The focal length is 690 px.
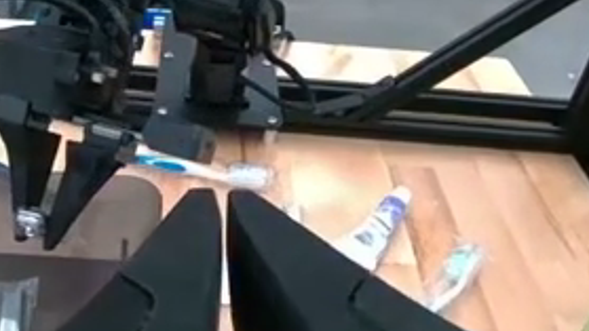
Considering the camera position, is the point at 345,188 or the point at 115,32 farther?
the point at 345,188

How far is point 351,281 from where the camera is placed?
0.252 ft

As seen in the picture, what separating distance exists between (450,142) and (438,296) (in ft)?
0.709

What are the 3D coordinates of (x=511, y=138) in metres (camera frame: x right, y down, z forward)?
(0.209, -0.029, 0.726)

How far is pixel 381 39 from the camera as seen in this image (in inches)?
104.25

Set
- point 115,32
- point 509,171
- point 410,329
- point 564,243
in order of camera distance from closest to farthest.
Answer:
1. point 410,329
2. point 115,32
3. point 564,243
4. point 509,171

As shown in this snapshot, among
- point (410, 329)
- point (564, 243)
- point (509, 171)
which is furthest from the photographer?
point (509, 171)

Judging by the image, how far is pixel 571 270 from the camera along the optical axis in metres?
0.607

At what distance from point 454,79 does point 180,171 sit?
0.357 meters

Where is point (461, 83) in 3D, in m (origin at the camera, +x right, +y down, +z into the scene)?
(0.180, -0.093, 0.804)

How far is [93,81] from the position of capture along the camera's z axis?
358 millimetres

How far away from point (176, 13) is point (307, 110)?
166mm

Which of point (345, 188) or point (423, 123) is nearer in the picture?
point (345, 188)

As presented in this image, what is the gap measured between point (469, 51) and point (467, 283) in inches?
8.35

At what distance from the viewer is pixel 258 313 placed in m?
0.085

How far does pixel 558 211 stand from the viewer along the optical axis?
666 millimetres

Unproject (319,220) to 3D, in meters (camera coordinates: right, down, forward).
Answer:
(0.018, 0.046, 0.600)

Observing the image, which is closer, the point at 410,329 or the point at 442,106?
the point at 410,329

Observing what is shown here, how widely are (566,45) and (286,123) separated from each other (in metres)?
2.232

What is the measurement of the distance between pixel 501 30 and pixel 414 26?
2.189m

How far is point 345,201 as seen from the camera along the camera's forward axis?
62.3 centimetres

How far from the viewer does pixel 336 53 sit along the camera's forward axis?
0.819 m

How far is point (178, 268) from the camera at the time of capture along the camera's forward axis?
0.077m
